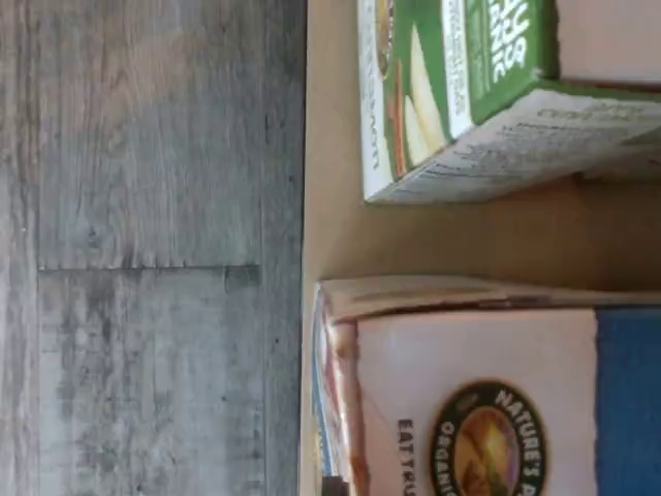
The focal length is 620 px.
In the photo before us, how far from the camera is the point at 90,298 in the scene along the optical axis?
376 millimetres

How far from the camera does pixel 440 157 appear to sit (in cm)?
18.0

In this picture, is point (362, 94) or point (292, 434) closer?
point (362, 94)

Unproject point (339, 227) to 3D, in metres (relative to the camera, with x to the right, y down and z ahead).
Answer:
(0.000, -0.016, 0.309)

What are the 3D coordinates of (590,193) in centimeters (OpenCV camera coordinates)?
(12.6, -3.3, 31.6)

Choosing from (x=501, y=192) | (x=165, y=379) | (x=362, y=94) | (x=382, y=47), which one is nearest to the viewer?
(x=382, y=47)

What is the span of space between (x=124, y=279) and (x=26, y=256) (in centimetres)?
5.9

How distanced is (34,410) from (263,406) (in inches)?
5.31

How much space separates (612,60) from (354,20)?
220 mm

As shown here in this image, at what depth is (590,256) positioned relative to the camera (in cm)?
31.4

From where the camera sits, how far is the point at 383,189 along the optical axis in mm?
258

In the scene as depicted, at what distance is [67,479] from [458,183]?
0.298 metres

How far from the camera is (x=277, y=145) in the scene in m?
0.387

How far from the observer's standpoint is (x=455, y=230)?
0.310m

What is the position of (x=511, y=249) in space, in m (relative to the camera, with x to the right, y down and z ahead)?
(0.086, -0.005, 0.312)

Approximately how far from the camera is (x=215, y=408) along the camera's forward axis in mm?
379

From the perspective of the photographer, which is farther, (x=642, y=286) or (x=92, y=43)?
(x=92, y=43)

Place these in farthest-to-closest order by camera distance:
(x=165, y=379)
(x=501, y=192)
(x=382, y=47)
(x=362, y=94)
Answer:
(x=165, y=379), (x=362, y=94), (x=501, y=192), (x=382, y=47)

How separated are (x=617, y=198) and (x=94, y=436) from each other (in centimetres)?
32.2

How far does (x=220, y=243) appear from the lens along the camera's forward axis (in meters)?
0.382

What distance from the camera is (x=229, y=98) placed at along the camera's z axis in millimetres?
386

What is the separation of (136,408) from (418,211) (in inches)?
8.19
